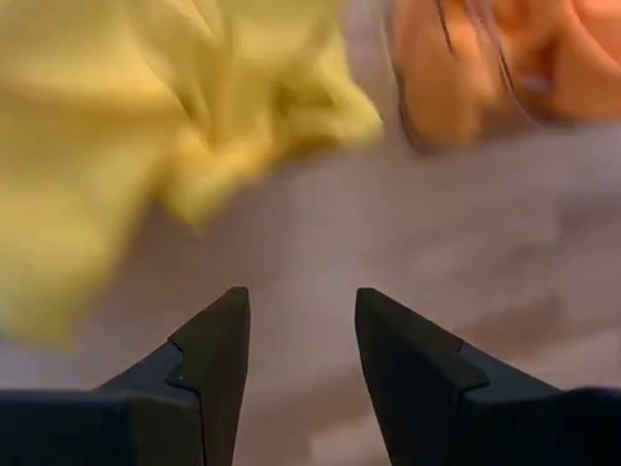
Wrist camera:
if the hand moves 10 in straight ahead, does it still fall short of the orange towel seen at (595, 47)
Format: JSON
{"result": false}
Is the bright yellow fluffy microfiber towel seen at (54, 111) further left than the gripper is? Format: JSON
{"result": true}
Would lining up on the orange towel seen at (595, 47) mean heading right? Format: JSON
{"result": true}
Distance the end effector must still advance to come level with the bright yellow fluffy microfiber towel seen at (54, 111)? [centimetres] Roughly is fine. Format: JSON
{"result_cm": 6}
